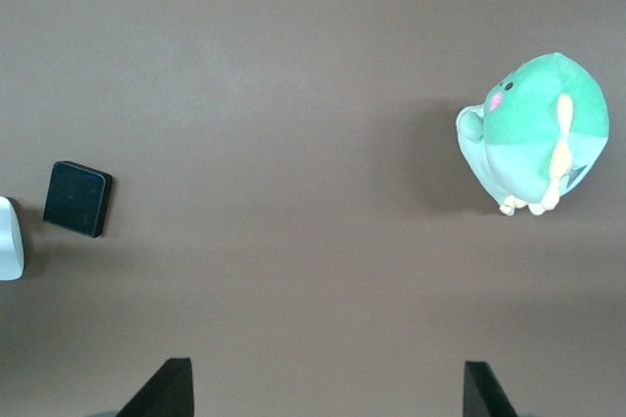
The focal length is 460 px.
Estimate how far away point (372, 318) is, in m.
0.588
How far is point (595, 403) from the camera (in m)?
0.577
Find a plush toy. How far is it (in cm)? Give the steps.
Location: (535, 136)
Opposite edges: (500, 82), (577, 184)
Apparent size = sqrt((577 - 500)^2 + (184 - 82)^2) = 128 px
Actual size: about 10.9 cm
Distance from the camera = focal length * actual size / apparent size = 460 * 10.9 / 128 = 39.2 cm
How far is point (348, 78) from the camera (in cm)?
55.4
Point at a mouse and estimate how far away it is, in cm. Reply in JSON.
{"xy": [0, 244], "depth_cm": 59.2}
